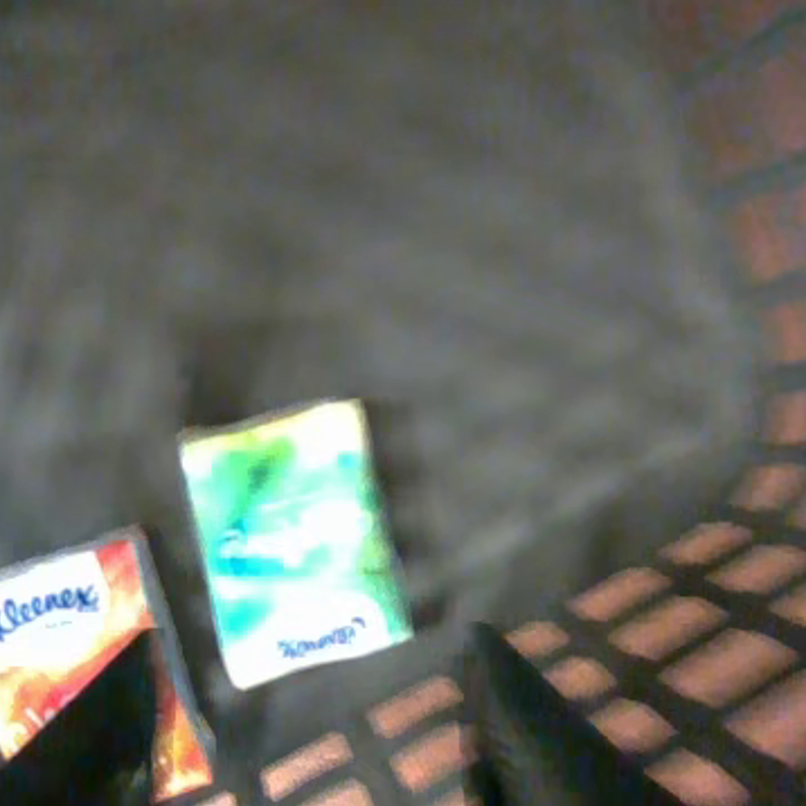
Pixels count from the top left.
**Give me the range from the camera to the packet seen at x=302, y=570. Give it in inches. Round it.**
Approximately 9 inches.

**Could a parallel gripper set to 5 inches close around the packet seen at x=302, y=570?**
Yes

